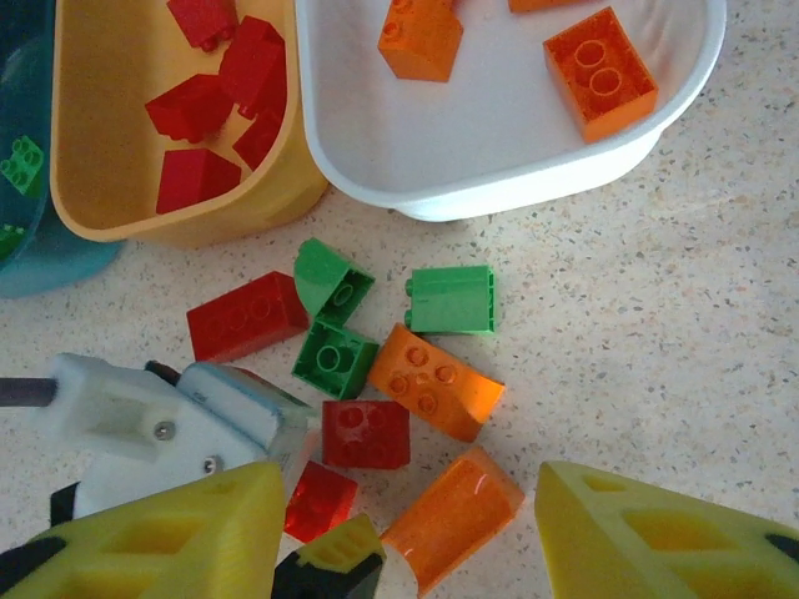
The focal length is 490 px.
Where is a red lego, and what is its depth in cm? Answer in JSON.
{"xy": [365, 433], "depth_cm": 23.3}
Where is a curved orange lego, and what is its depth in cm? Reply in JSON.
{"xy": [472, 499], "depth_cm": 20.3}
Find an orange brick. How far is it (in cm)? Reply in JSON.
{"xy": [422, 31], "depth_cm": 24.6}
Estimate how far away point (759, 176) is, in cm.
20.8
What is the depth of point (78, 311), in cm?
34.6
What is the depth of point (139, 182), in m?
0.320
